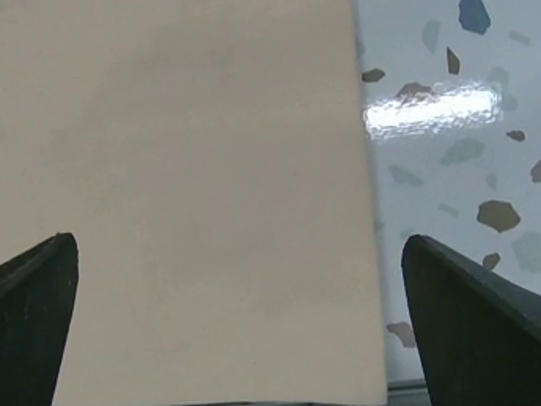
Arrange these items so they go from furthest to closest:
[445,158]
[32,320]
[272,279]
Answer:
[272,279] → [445,158] → [32,320]

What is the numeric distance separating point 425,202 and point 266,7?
0.122 meters

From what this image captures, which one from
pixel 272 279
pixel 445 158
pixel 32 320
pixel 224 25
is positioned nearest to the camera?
pixel 32 320

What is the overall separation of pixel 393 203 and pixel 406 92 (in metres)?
0.056

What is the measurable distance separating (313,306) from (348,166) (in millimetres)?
78

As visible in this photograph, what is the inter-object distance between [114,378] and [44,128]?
0.489 ft

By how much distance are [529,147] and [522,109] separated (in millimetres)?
19

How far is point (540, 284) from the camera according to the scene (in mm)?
321

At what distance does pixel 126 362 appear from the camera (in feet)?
1.146

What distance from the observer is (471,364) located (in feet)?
0.356

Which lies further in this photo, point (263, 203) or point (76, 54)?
point (263, 203)

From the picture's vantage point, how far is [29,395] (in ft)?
0.379

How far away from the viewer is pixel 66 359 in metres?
0.352

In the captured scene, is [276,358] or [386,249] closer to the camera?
[386,249]

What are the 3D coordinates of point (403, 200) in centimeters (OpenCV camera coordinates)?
(6.5, -0.1, 30.8)

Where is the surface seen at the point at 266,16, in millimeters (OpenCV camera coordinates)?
(-2, -84, 277)

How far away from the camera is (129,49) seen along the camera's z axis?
285 millimetres

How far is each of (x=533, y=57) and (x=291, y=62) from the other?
10.9 cm

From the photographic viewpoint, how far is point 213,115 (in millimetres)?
295

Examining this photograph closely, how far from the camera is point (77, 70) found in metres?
0.289

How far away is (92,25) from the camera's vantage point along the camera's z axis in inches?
11.09

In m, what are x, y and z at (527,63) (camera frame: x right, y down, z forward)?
(0.116, -0.063, 0.281)

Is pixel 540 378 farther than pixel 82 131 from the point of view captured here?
No
